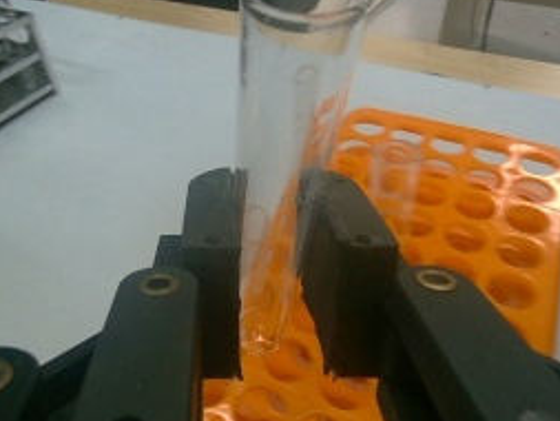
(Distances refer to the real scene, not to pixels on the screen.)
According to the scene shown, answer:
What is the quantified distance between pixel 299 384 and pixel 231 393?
0.025 metres

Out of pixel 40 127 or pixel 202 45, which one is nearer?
pixel 40 127

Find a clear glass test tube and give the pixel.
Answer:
[286,138]

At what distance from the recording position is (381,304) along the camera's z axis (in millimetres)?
81

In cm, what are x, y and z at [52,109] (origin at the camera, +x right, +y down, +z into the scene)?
(-19.9, -8.8, 40.4)

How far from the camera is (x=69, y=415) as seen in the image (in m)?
0.061

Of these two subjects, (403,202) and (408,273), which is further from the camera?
(403,202)

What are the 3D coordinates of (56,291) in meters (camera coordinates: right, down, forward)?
(-0.127, 0.046, 0.263)

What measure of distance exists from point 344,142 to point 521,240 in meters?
0.104

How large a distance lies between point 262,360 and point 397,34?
2.107m

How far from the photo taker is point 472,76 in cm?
46.1

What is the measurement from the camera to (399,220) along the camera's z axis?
231 mm

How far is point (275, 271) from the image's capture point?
90 mm

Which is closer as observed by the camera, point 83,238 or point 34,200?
point 83,238

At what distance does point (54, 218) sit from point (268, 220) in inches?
10.52

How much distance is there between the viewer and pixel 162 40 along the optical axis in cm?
49.8

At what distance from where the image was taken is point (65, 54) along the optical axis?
48.1 cm

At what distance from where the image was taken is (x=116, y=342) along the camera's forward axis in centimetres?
6.0
